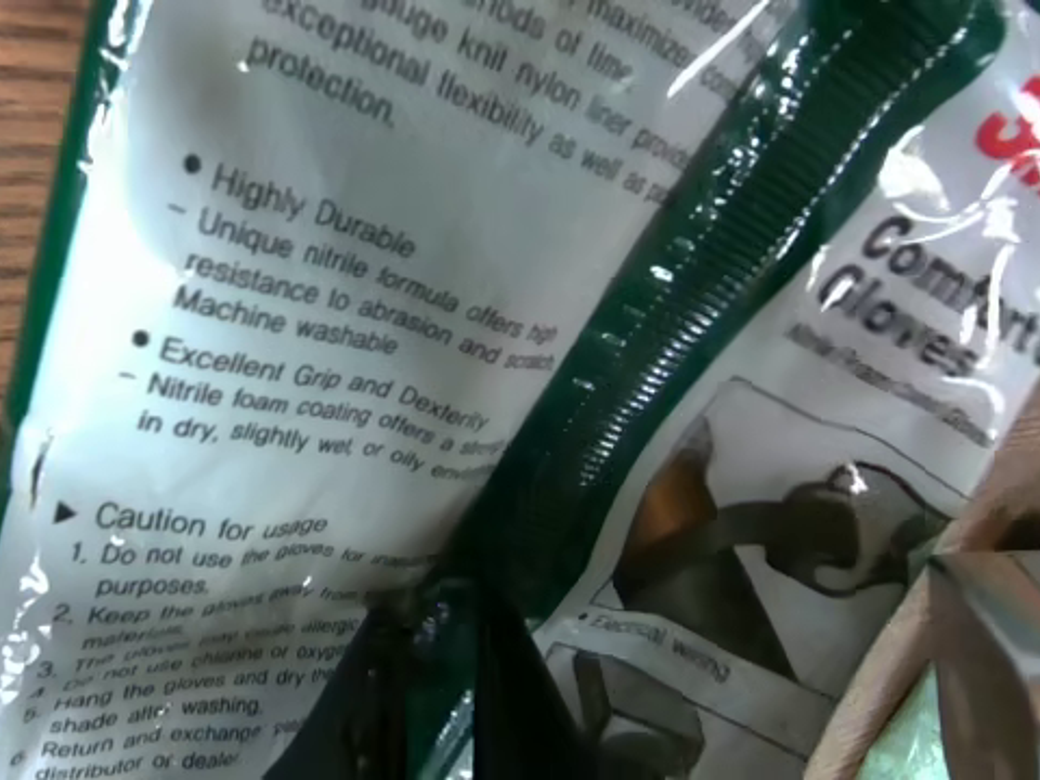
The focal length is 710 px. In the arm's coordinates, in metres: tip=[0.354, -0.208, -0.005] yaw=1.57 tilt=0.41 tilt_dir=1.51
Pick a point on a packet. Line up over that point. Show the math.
Packet: pixel (365, 176)
Going straight down, the gripper lands at: (426, 630)
Offset right in the image ≈ -0.004 m
Offset up in the image ≈ 0.060 m
Image right, in the arm's axes = (cos(yaw), sin(yaw)) = (cos(1.57), sin(1.57)) = (0.001, 1.000)
Image up, in the arm's axes = (-sin(yaw), cos(yaw)) = (-1.000, 0.001)
Move = offset right × image right + offset up × image up = -0.004 × (0.001, 1.000) + 0.060 × (-1.000, 0.001) = (-0.060, -0.004) m
Goal = tip + move = (0.354, -0.208) + (-0.060, -0.004) = (0.294, -0.212) m
Length of the move = √((-0.060)² + (-0.004)²) = 0.060 m
Lined up to begin with (within 0.02 m)? 0.060 ≥ 0.02, so no
